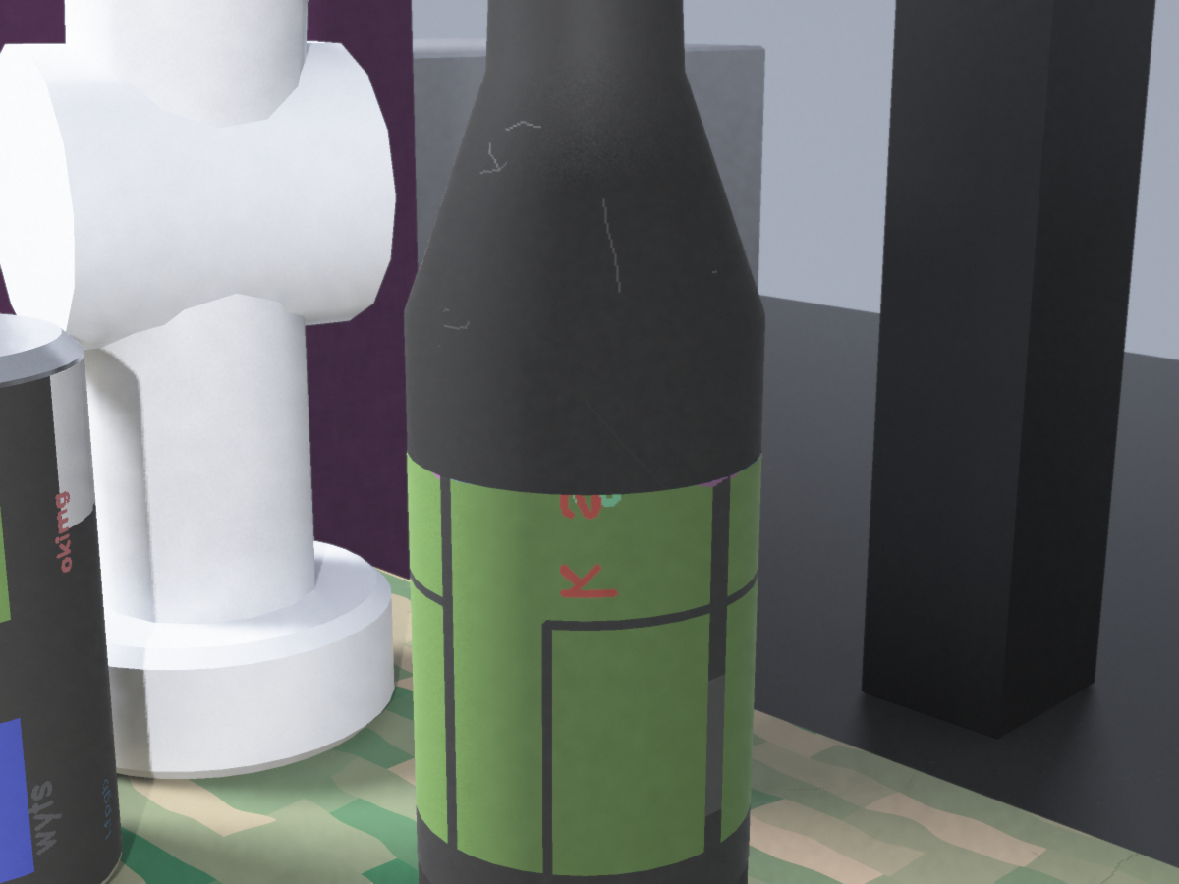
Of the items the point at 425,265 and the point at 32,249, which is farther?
the point at 32,249

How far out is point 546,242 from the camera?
24.6cm

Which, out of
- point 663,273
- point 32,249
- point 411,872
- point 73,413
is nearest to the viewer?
point 663,273

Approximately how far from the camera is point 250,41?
381mm

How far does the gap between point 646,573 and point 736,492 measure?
2.1 centimetres

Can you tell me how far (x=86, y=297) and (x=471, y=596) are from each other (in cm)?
16.2

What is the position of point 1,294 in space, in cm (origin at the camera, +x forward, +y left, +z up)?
(118.8, 42.7, 10.7)

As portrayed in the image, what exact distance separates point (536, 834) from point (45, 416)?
131mm

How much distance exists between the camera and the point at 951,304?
2230 millimetres

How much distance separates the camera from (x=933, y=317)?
2253mm

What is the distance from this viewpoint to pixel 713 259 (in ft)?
0.83

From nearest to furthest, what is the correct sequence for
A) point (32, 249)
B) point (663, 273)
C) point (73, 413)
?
point (663, 273) < point (73, 413) < point (32, 249)

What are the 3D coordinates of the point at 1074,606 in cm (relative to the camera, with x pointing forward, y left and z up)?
(239.9, -71.0, -24.1)

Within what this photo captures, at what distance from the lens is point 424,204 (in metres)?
1.52

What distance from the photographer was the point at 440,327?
0.25 metres

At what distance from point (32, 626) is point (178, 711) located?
83 millimetres

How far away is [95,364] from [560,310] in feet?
0.66

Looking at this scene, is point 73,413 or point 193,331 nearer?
point 73,413

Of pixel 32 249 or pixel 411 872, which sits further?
pixel 32 249

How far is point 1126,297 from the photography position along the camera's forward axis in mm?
2337

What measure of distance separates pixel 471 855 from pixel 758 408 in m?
0.09

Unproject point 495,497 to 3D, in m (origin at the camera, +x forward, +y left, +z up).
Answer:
(0.253, 0.014, -0.009)

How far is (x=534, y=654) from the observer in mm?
257
